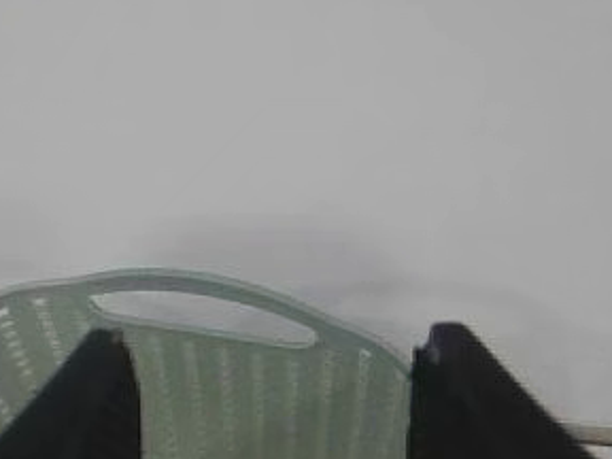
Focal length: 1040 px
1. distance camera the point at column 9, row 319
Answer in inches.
12.4
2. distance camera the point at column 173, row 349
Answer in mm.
325
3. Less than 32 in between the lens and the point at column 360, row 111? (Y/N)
Y.
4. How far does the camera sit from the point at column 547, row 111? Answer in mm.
458
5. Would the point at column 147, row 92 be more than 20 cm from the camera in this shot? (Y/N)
Y.
